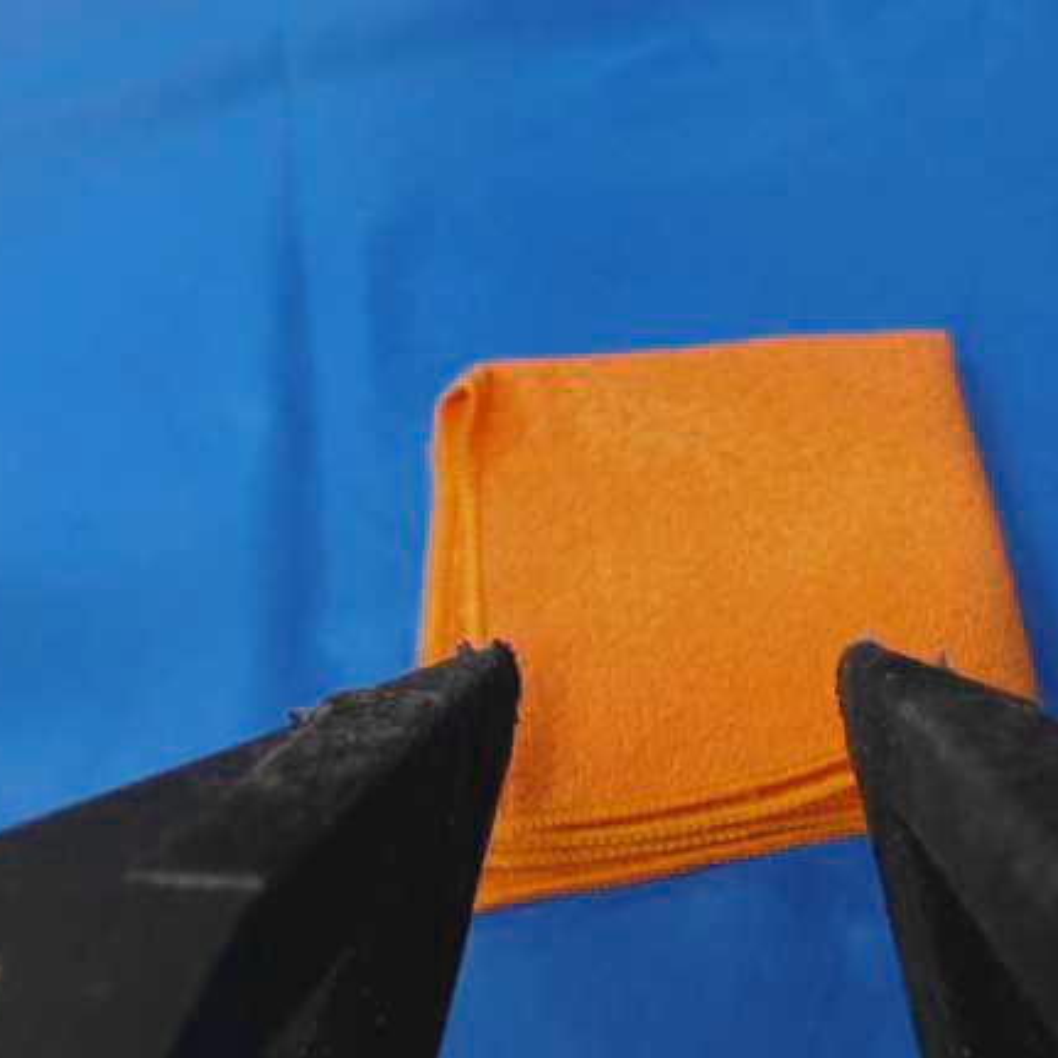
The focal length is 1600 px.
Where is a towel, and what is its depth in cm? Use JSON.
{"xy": [678, 529], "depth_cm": 41.2}
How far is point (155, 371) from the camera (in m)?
0.477
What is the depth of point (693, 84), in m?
0.533
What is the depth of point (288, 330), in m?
0.482
